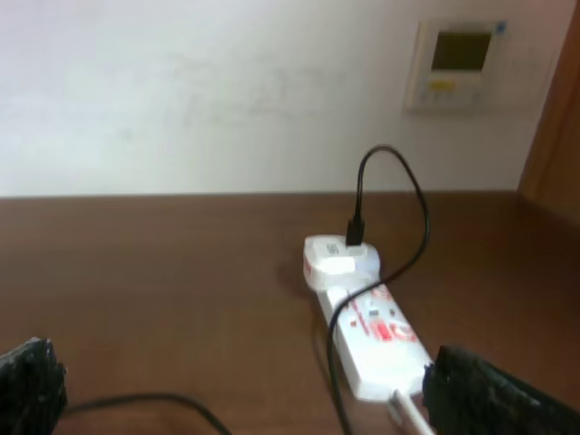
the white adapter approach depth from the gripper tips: 15.9 cm
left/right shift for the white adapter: right by 10.5 cm
